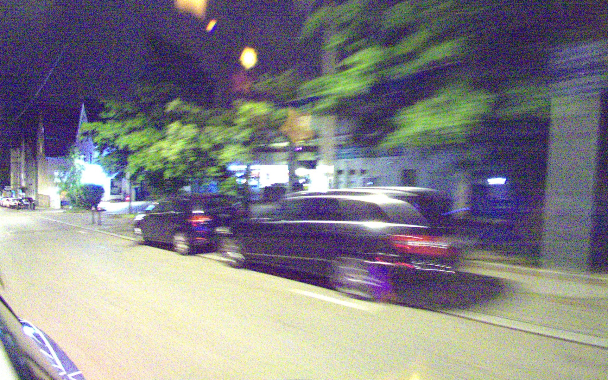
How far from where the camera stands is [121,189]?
33.3 meters

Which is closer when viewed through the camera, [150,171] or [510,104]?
[510,104]

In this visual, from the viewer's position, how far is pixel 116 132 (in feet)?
46.6

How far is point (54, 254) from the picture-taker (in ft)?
26.6

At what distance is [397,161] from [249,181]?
516 inches

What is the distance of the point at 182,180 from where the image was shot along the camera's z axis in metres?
15.7

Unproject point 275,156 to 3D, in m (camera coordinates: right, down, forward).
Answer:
(-1.91, -2.60, 26.05)

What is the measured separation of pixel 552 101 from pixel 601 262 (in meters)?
2.96

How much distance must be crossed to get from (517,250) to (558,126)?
2471 millimetres

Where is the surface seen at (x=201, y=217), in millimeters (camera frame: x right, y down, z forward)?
(-2313, 652, 7477)

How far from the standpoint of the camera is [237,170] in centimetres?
1181

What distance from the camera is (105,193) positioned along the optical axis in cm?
3241

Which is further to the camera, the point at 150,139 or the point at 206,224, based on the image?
the point at 150,139

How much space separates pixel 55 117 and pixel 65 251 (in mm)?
51029

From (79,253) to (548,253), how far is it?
1050 centimetres

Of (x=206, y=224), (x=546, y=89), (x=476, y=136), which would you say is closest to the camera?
(x=546, y=89)

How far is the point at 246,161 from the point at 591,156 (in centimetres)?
810

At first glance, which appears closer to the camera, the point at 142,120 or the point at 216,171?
the point at 216,171

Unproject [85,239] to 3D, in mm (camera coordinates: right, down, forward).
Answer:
(-7507, 1709, 11066)

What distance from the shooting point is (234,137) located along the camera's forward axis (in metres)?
10.6

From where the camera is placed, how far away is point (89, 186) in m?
28.2

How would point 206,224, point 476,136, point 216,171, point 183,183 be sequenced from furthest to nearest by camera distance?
1. point 183,183
2. point 216,171
3. point 206,224
4. point 476,136

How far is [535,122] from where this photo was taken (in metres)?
5.02
